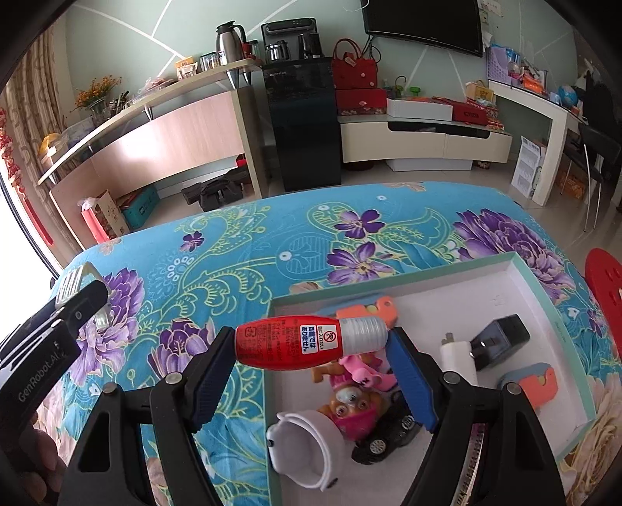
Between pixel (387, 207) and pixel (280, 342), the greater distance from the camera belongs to pixel (387, 207).
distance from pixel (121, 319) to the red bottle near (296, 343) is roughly 11.8 inches
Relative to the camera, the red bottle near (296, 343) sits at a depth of 4.2 inches.
